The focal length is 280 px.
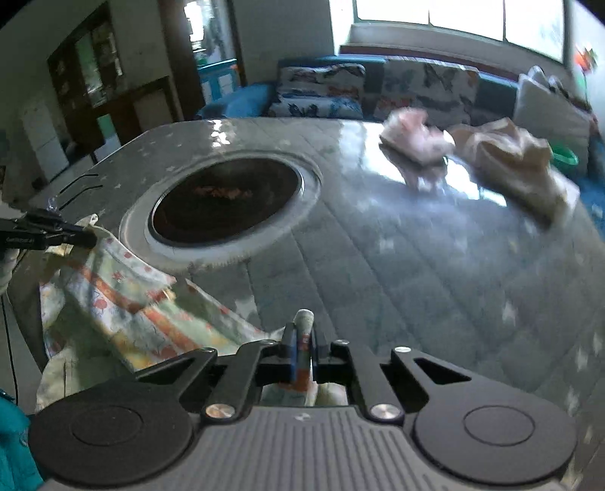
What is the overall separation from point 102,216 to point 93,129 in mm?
4435

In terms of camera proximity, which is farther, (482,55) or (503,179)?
(482,55)

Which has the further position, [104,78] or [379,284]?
[104,78]

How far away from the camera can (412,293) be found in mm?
238

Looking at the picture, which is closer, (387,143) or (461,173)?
(461,173)

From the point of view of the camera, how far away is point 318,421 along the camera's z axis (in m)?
0.05

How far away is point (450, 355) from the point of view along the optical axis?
19.1cm

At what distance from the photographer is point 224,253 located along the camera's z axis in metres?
0.30

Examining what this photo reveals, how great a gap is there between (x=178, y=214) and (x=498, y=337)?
0.42 m

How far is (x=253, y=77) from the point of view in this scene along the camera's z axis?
76.67 inches

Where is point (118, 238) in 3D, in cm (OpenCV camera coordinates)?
(-27.2, -3.4, 35.1)

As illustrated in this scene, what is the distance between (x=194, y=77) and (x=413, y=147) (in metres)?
2.92

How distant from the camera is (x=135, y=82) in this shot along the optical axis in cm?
226.3

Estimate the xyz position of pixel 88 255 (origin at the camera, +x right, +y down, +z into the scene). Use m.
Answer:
(-0.249, -0.007, 0.258)

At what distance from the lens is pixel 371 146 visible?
1.518ft

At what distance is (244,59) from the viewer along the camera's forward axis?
186.2 cm

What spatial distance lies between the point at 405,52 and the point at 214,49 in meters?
3.03
